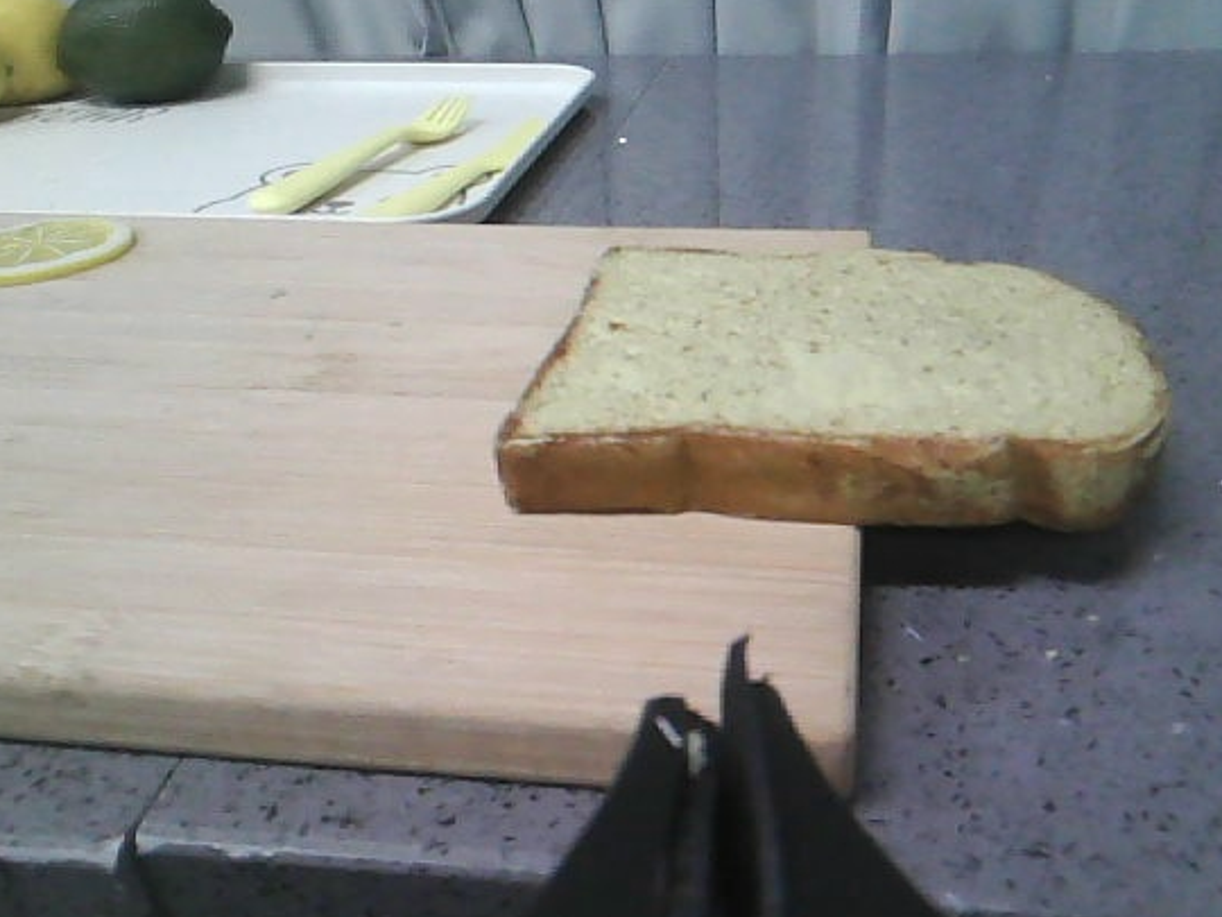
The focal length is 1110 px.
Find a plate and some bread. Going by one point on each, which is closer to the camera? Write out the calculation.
Plate: pixel (80, 157), depth: about 53.7 cm
Bread: pixel (865, 386), depth: about 25.1 cm
Compare the depths: 25.1 < 53.7
Answer: bread
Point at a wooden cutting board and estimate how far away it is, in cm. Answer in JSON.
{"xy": [256, 553], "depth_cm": 23.2}
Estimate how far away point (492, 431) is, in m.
0.274
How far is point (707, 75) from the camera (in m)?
0.677
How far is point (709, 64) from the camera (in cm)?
70.3
